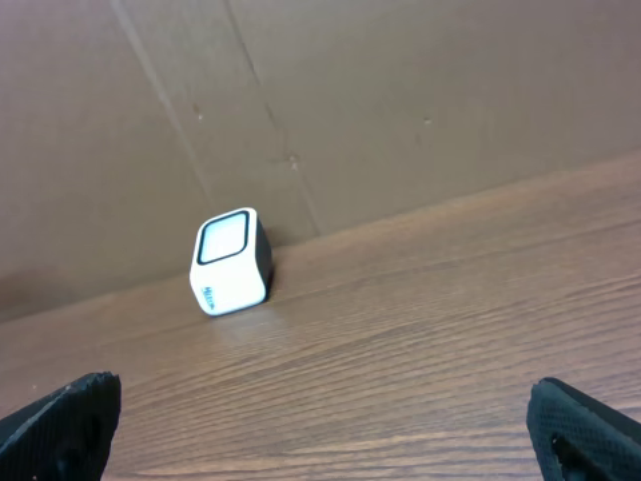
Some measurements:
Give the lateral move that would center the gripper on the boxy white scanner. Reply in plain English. The lateral move that lines the hand up with the boxy white scanner is 11 cm left.
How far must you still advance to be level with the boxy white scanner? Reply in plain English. Along where the gripper points, the separation between its tips and the boxy white scanner is 39 cm.
